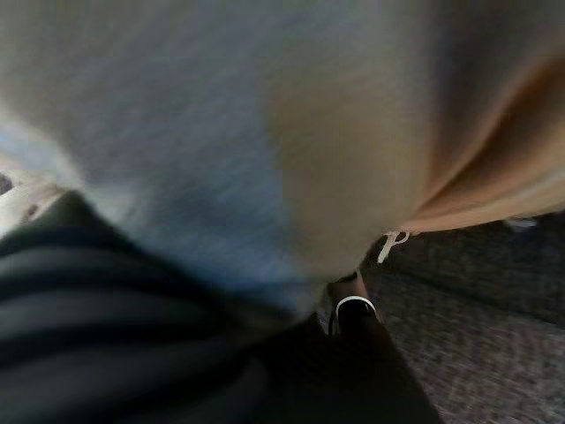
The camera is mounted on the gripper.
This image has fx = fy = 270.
Query: How long would a straight line from the chair seat located at (494, 309) to the spot at (489, 312) be? Answer in mm.
Result: 6 mm
Query: How long would a straight line from the spot at (531, 238) to the spot at (490, 232) be? Answer in mm.
Result: 30 mm
Query: How long would a straight line from the spot at (507, 292) to the spot at (510, 321) be? Answer in mm.
Result: 28 mm
